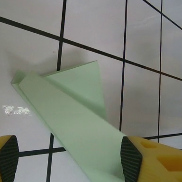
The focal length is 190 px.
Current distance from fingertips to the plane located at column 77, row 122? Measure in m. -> 0.078 m
